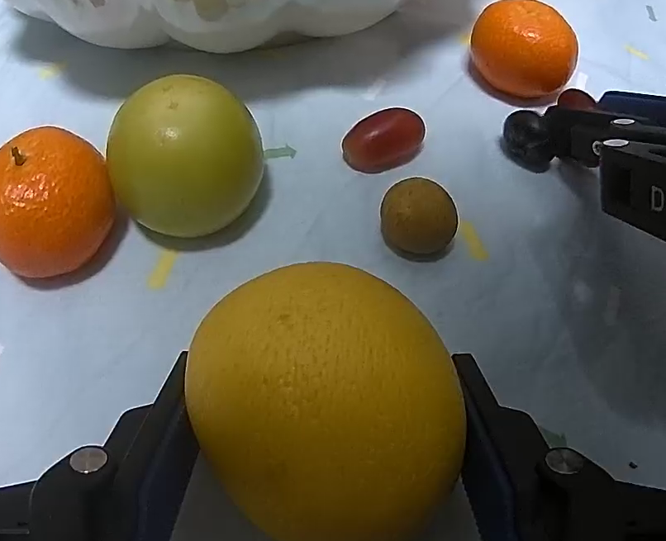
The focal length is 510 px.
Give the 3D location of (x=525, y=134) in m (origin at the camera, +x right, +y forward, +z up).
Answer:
(0.067, 0.163, 0.046)

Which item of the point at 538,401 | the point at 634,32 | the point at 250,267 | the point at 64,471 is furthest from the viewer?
the point at 634,32

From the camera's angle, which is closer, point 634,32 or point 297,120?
point 297,120

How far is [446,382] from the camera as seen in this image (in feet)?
0.295

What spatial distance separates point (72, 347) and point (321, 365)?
8.9 centimetres

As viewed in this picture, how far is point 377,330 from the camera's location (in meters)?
0.085

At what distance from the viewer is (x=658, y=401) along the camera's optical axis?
12.5 centimetres

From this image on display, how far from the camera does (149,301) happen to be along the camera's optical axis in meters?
0.140

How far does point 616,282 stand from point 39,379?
177 mm

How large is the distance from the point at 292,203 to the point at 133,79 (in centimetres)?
9.6

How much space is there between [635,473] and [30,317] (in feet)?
0.590

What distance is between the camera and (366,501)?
0.077 metres

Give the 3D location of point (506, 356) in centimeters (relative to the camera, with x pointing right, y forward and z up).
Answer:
(4.8, 13.4, -2.4)

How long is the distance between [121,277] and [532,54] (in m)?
0.166

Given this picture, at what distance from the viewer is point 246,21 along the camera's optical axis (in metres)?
0.154

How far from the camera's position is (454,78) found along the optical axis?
0.644 ft

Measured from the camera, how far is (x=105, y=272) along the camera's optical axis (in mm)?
144

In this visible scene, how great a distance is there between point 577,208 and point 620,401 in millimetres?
69

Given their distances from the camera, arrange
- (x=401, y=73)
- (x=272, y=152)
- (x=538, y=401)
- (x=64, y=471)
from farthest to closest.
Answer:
(x=401, y=73)
(x=272, y=152)
(x=538, y=401)
(x=64, y=471)

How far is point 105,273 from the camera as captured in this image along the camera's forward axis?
5.66 inches

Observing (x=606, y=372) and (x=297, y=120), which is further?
(x=297, y=120)

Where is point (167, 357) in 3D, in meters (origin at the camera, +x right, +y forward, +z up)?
(-0.045, 0.131, -0.024)

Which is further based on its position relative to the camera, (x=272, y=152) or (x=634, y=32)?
(x=634, y=32)
